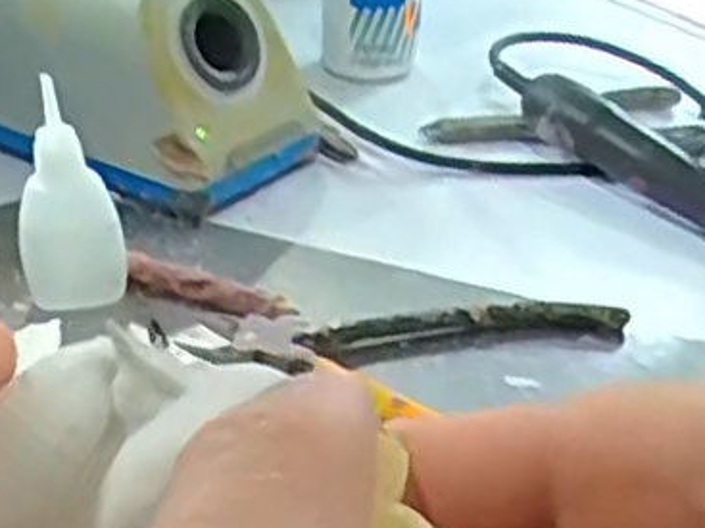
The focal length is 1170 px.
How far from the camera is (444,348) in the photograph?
403 mm

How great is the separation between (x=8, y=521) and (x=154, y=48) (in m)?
0.398

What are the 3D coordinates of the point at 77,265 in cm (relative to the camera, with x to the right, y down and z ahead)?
(-9.9, 0.1, 42.0)

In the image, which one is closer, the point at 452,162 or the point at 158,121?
the point at 158,121

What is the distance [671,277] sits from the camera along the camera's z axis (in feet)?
1.510

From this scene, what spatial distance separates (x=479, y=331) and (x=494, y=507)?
9.76 inches

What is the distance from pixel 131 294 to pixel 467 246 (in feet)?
0.456

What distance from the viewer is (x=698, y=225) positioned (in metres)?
0.471

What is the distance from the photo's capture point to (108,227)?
42.0 centimetres

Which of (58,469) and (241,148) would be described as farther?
(241,148)

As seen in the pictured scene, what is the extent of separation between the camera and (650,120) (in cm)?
60.3

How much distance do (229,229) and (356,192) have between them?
67 mm

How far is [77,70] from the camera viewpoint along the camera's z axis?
1.603 feet

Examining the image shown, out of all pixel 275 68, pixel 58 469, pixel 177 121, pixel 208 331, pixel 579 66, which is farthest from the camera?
pixel 579 66

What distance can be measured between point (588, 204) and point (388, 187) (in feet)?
0.290

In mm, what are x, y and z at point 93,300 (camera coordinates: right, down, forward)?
(-95, 13, 427)

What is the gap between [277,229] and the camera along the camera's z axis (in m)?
0.488

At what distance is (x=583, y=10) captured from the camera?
2.626ft

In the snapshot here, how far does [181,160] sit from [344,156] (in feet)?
0.308

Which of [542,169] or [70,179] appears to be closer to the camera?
[70,179]

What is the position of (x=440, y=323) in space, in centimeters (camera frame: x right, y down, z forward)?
(3.1, 2.1, 40.6)

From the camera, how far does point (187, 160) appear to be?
1.549ft

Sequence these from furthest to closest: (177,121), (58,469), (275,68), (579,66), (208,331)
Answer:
(579,66) → (275,68) → (177,121) → (208,331) → (58,469)
